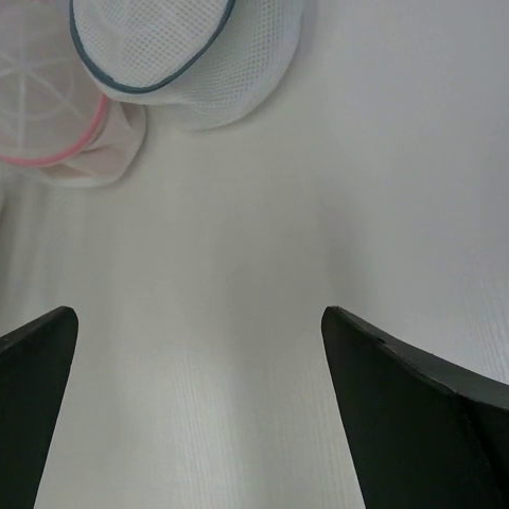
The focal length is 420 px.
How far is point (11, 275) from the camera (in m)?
0.52
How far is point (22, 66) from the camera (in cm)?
35.6
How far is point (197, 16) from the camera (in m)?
0.31
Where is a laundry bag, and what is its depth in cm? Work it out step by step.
Location: (205, 60)
Opposite edges: (86, 65), (287, 65)
Size in the image = 287 - 86 = 201 px
Physical size ≈ 17.3 cm
Distance from the camera = focal length · physical size / size in the image = 420 · 17.3 / 201 = 36.1 cm
